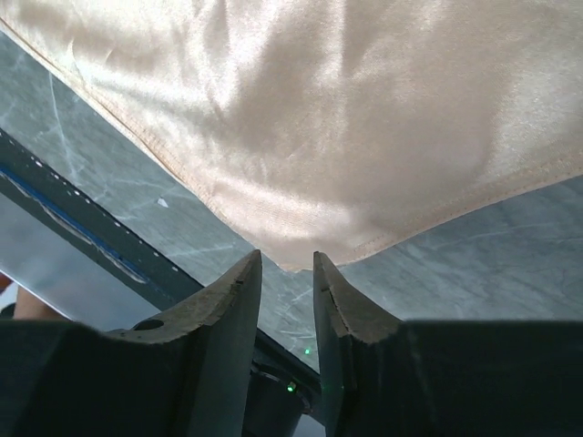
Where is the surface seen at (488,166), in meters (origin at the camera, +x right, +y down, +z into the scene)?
(0.070, -0.019, 0.131)

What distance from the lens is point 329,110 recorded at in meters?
0.145

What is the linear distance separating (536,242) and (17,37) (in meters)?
0.282

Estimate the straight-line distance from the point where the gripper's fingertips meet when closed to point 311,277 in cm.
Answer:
8.5

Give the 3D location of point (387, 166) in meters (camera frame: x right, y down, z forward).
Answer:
(0.037, -0.021, 0.150)

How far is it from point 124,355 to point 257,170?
0.494 feet

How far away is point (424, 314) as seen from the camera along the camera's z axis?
0.206 m

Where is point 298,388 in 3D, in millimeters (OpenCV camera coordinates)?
(0, 163, 339)

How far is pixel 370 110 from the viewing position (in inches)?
5.39

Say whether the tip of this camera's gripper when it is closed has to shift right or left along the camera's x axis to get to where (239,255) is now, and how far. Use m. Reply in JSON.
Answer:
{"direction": "left", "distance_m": 0.037}

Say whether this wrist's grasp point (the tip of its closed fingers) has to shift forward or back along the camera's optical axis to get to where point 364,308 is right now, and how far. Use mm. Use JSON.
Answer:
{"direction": "back", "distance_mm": 62}

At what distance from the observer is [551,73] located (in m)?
0.104

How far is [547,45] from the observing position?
10.0 centimetres

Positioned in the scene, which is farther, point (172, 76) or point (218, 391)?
point (172, 76)

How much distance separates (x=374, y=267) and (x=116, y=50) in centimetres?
17.1

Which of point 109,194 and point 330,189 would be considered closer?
point 330,189

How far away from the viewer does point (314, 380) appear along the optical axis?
0.344 metres

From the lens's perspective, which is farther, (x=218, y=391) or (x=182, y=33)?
(x=182, y=33)

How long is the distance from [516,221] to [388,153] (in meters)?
0.057

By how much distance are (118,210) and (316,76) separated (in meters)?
0.221

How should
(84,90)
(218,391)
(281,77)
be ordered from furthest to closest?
1. (84,90)
2. (281,77)
3. (218,391)

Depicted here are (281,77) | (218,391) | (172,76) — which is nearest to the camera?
(218,391)

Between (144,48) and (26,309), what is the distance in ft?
2.835

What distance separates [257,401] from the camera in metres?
0.323

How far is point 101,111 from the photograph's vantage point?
20.5cm

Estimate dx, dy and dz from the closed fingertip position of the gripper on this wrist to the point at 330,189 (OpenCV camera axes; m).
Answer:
(0.021, -0.031, 0.024)

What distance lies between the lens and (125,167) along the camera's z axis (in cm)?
24.2
